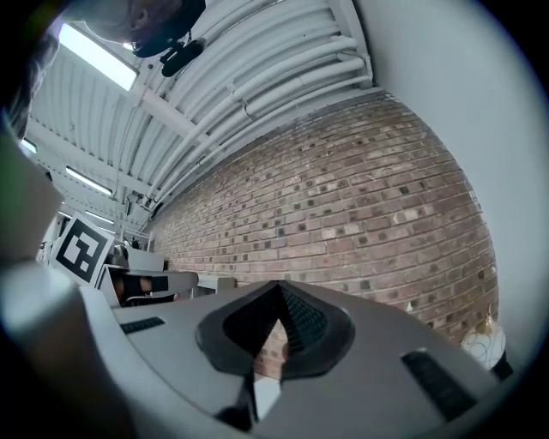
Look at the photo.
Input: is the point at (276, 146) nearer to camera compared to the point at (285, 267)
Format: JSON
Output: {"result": false}
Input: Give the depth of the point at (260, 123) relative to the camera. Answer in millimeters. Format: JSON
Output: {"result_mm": 970}
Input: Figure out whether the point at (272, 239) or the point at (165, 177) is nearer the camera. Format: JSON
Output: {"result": "point at (272, 239)"}
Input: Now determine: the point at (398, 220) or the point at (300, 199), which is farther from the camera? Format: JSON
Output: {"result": "point at (300, 199)"}
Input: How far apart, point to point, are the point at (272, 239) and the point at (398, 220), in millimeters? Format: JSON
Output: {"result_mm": 599}
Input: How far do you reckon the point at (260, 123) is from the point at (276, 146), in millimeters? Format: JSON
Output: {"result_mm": 286}
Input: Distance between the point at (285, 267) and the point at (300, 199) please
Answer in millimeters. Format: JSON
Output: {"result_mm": 357}
